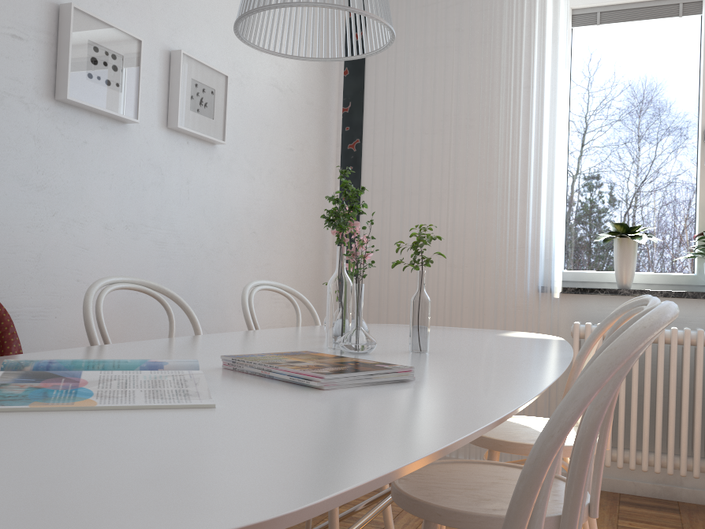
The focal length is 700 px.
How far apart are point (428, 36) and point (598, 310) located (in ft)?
5.22

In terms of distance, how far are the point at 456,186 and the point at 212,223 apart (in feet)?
4.33

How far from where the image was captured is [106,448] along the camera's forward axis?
0.62m

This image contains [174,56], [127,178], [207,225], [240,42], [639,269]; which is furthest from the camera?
[639,269]

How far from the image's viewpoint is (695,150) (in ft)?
11.1

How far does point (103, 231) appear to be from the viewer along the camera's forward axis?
2.17 m

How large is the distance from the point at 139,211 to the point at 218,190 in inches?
19.2

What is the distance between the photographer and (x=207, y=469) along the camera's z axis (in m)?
0.56

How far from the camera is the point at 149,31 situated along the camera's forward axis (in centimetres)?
235

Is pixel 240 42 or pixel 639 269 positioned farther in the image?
pixel 639 269

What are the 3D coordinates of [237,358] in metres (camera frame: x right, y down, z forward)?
(-0.19, 0.16, 1.15)

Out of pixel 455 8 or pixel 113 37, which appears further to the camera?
pixel 455 8

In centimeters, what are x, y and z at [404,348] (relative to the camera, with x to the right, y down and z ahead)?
(12, 20, 167)

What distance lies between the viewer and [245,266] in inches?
117

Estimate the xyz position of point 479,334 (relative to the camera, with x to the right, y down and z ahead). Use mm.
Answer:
(403, 223, 2219)

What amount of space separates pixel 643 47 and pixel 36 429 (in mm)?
3539

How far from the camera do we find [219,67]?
9.01 ft

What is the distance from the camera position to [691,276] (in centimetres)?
334

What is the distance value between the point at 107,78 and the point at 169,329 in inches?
31.8

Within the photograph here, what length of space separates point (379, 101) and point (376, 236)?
2.30ft

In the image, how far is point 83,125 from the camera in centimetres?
208

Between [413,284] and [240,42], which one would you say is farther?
[413,284]

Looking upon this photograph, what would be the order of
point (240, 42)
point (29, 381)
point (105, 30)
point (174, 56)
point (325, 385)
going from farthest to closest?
point (240, 42) → point (174, 56) → point (105, 30) → point (325, 385) → point (29, 381)
